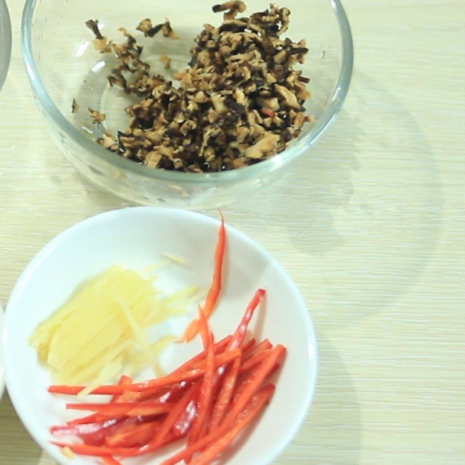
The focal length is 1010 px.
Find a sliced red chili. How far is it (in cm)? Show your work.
Pixel: (214, 284)
Endpoints: (190, 340), (224, 218)
Size in the image = √((224 − 190)² + (340 − 218)²) = 127 px
Physical size ≈ 4.9 cm
Distance from the camera = focal length × physical size / size in the image = 1010 × 4.9 / 127 = 39.0 cm
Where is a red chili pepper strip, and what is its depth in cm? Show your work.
Pixel: (153, 382)
Endpoints: (48, 390), (240, 356)
Size in the image = √((240 − 48)² + (390 − 356)²) = 195 px
Physical size ≈ 7.1 cm
Distance from the camera = focal length × physical size / size in the image = 1010 × 7.1 / 195 = 36.8 cm
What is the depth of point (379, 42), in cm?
47.2
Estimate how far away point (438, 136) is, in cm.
45.2
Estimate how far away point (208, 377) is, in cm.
36.3
